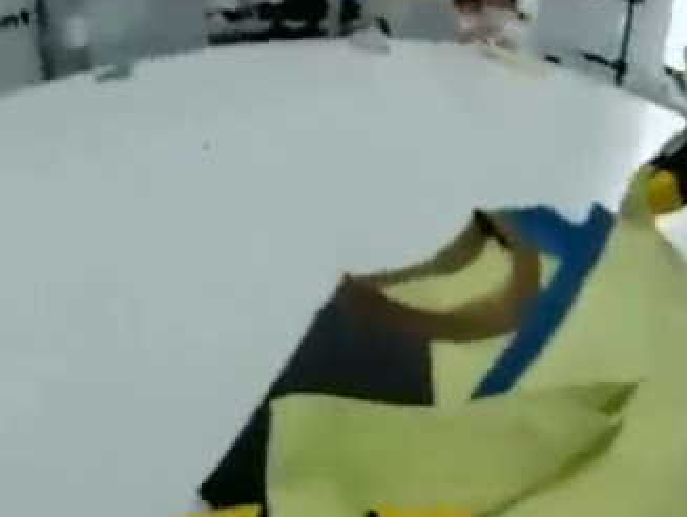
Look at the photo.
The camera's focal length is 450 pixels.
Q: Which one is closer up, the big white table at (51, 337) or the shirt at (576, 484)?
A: the shirt
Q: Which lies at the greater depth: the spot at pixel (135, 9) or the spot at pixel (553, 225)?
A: the spot at pixel (135, 9)
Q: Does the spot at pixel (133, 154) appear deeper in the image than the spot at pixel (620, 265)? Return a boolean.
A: true
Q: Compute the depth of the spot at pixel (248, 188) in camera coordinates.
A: 12.1 in
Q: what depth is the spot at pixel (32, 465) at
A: 4.8 in
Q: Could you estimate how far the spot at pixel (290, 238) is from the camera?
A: 10.1 in
